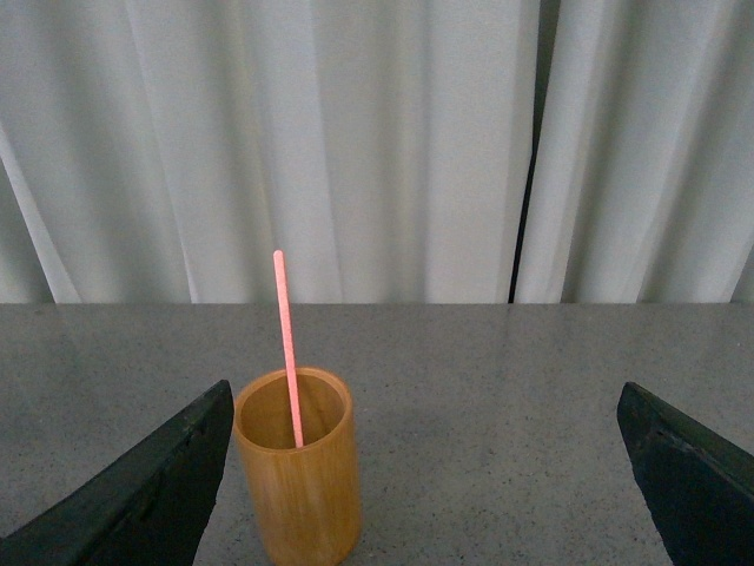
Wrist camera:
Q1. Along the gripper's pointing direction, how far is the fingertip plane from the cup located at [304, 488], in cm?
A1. Around 11.0cm to go.

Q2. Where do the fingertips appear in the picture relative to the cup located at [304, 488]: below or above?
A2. In the picture, the fingertips are above the cup located at [304, 488].

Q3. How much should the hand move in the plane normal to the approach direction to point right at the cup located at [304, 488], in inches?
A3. The sideways and vertical offset from the gripper's axis to the cup located at [304, 488] is 2.1in left and 7.0in down.

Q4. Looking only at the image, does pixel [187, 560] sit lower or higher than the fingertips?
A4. Pixel [187, 560] is lower in the image.

